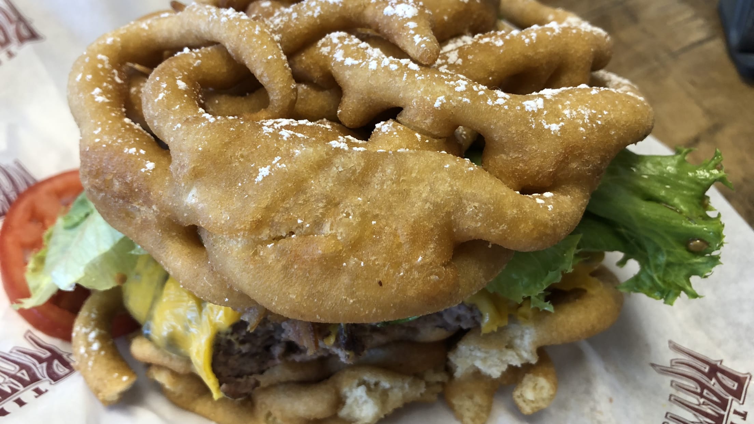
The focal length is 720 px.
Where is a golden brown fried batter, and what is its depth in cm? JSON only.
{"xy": [101, 348], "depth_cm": 17.1}
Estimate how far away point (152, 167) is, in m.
0.130
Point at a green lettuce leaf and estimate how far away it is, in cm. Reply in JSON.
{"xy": [636, 230], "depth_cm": 15.8}
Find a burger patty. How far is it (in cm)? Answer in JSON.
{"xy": [318, 342], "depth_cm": 15.4}
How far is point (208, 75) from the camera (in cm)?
13.7
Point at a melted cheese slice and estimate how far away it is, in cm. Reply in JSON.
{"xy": [178, 320], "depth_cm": 16.5}
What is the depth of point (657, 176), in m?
0.159
